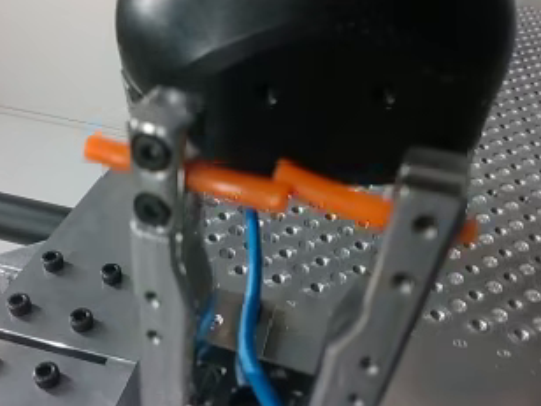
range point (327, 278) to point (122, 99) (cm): 138.4
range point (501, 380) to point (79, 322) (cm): 18.9
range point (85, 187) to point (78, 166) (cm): 10.1
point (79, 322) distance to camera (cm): 23.3
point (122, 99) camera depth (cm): 154.0
